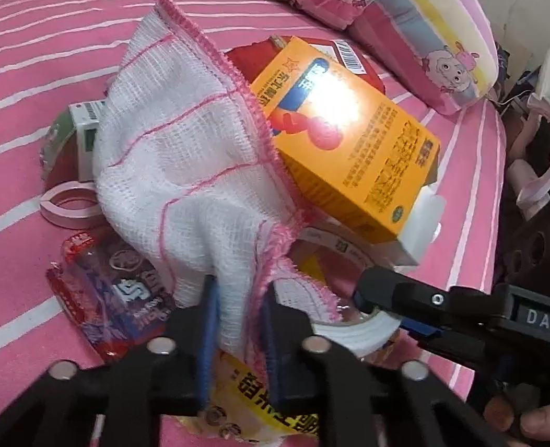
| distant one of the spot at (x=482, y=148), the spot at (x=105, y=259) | the spot at (x=482, y=148) |
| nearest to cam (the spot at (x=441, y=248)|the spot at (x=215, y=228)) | the spot at (x=215, y=228) |
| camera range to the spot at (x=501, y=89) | 1.132 m |
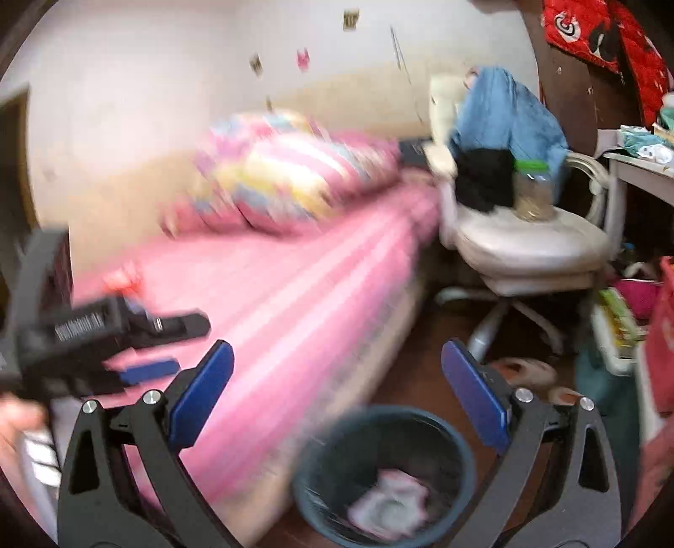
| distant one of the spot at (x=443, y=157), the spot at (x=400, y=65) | the spot at (x=400, y=65) |
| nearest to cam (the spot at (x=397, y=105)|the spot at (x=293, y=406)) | the spot at (x=293, y=406) |
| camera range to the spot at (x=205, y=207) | 0.874 m |
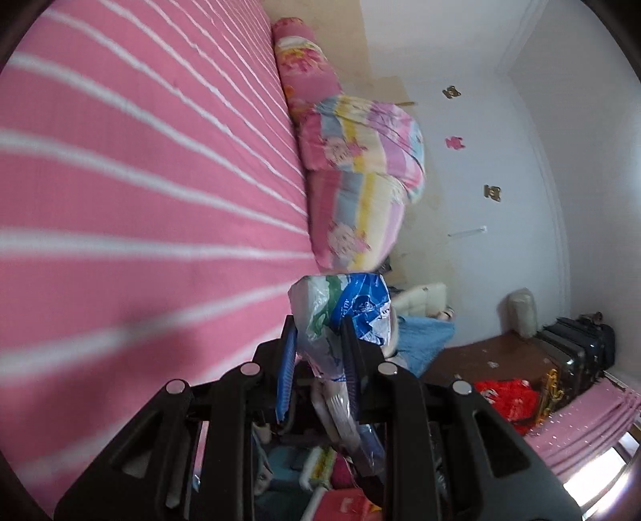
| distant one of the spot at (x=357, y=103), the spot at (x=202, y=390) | the spot at (x=357, y=103) |
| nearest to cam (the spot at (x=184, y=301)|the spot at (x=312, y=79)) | the spot at (x=184, y=301) |
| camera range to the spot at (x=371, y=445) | 0.174 m |
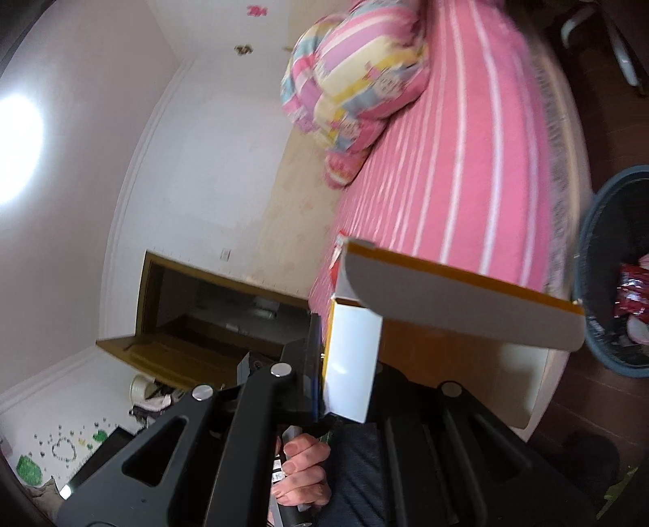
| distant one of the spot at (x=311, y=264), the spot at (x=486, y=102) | the spot at (x=311, y=264) |
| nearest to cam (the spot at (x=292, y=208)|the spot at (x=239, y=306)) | the spot at (x=292, y=208) |
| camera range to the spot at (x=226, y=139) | 1.944 m |
